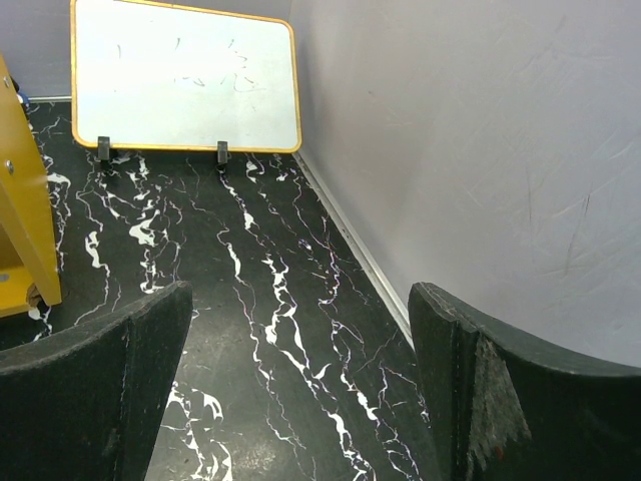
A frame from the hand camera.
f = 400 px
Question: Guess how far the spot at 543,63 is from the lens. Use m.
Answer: 0.281

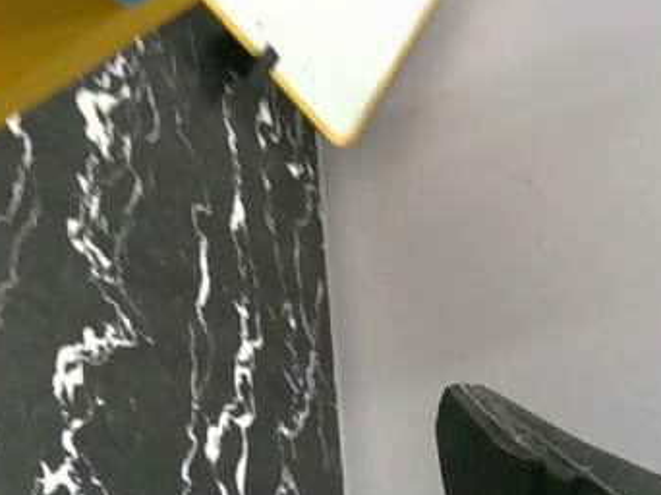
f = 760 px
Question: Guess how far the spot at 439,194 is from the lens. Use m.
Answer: 0.620

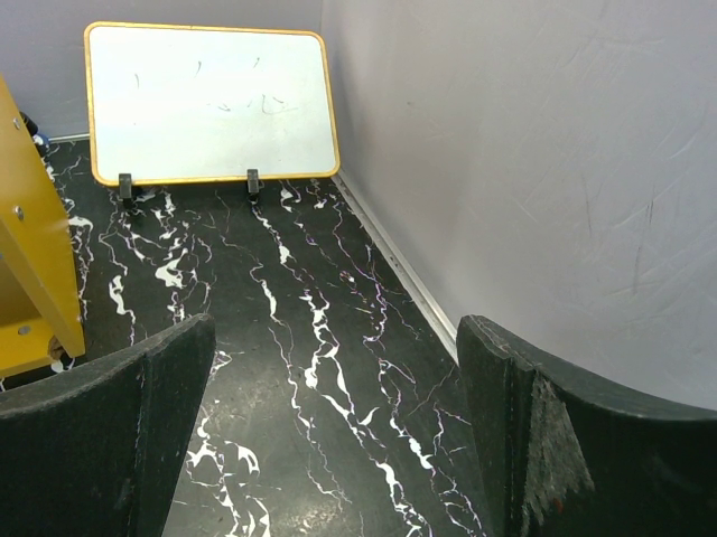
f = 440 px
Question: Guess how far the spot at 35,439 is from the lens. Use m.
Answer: 0.064

